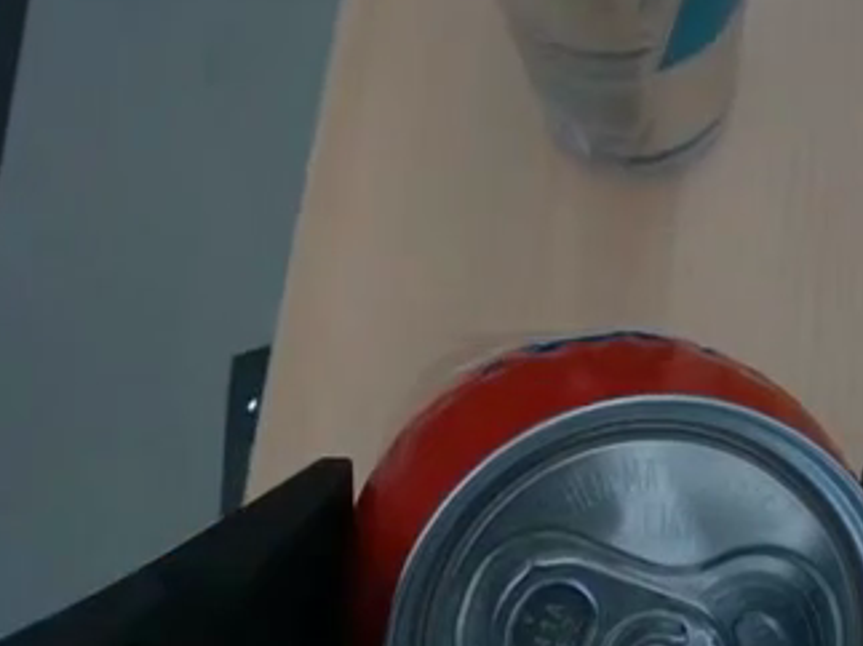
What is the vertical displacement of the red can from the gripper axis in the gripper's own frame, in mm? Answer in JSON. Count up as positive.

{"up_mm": 21}

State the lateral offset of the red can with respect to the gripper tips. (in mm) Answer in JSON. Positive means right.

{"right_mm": -9}

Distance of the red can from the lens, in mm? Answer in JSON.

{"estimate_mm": 95}

